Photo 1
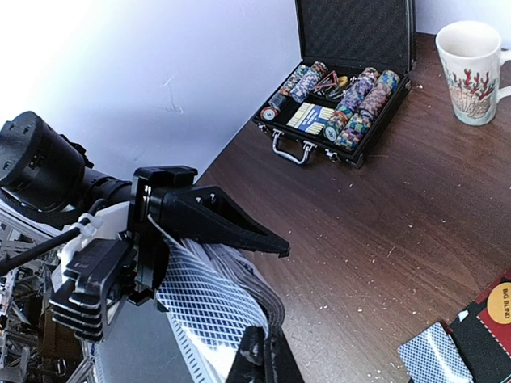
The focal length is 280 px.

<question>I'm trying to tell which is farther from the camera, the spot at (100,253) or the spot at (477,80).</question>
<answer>I think the spot at (477,80).</answer>
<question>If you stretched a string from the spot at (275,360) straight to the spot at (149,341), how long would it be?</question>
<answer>It comes to 0.581 m.</answer>
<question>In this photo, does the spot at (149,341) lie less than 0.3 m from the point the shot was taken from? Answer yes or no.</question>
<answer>No.</answer>
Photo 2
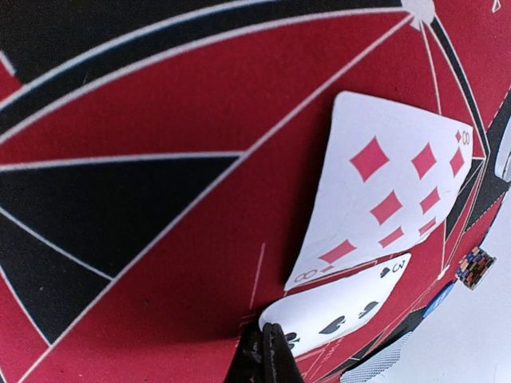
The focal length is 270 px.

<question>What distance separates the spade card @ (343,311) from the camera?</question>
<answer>Approximately 0.112 m.</answer>
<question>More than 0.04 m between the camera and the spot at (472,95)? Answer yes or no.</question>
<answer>Yes.</answer>
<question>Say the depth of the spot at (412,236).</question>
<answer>Roughly 0.099 m from the viewpoint.</answer>
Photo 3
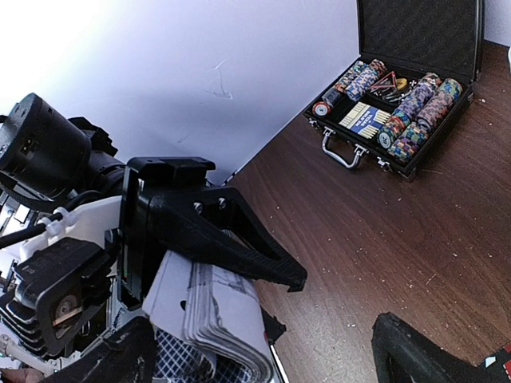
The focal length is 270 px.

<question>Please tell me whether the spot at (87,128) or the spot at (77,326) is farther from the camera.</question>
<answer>The spot at (87,128) is further away.</answer>
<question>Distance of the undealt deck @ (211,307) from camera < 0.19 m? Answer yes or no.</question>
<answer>Yes.</answer>
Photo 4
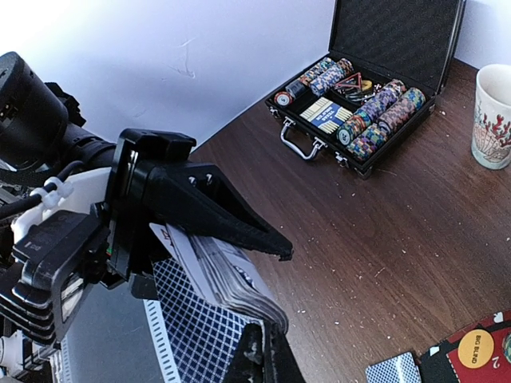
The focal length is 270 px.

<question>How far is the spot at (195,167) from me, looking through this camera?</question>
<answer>0.154 m, roughly.</answer>
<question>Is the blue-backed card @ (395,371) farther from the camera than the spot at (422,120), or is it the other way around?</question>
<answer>The more distant is the spot at (422,120).</answer>
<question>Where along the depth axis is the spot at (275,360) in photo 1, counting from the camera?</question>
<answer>Estimated at 0.068 m.</answer>
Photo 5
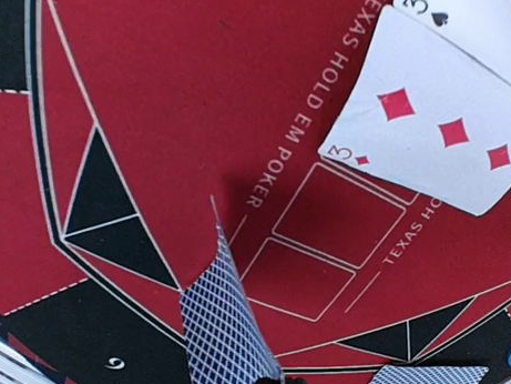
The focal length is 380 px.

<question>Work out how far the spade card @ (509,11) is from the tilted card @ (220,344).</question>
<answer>0.158 m or so.</answer>
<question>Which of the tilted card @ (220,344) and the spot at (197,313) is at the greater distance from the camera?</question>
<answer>The spot at (197,313).</answer>
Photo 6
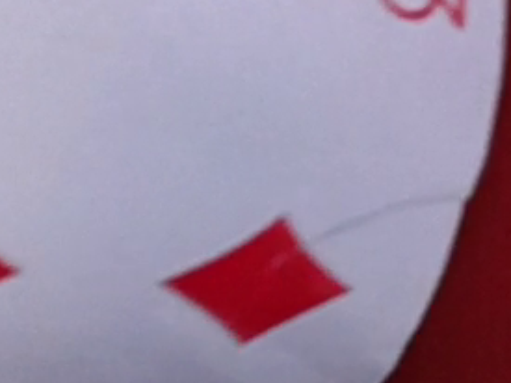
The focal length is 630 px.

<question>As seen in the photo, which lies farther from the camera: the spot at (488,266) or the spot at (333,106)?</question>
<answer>The spot at (488,266) lies farther out.</answer>
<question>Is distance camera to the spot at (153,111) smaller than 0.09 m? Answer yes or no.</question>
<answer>Yes.</answer>
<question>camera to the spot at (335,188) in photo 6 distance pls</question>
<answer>Depth: 0.048 m.</answer>
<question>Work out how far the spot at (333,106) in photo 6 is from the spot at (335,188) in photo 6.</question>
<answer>I get 0.006 m.</answer>
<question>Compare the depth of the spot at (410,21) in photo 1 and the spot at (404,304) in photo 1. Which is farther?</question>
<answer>The spot at (410,21) in photo 1 is further away.</answer>
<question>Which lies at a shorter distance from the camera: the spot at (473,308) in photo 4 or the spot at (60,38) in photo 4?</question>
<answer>It looks like the spot at (473,308) in photo 4 is nearer.</answer>
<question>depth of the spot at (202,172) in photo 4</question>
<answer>Somewhere near 0.157 m.</answer>
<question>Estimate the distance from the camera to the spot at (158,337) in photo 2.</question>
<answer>It's about 0.073 m away.</answer>
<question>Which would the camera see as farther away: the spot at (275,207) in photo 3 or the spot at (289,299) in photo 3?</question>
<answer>The spot at (275,207) in photo 3 is farther.</answer>
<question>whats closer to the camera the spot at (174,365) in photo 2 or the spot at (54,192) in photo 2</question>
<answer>The spot at (54,192) in photo 2 is closer.</answer>
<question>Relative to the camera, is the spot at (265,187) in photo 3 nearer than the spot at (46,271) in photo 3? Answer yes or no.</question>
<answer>No.</answer>
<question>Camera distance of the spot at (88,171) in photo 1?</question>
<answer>I'd estimate 0.205 m.</answer>
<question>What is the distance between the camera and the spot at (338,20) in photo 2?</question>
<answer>Around 0.047 m.</answer>
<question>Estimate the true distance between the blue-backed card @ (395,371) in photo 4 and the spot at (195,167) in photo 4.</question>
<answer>About 0.318 m, straight-line.</answer>
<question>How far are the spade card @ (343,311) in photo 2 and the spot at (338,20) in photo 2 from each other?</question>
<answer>roughly 0.114 m</answer>
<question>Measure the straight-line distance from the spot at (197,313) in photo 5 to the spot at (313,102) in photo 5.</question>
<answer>They're about 0.092 m apart.</answer>
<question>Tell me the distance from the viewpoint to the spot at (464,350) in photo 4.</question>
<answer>Maybe 0.218 m.</answer>
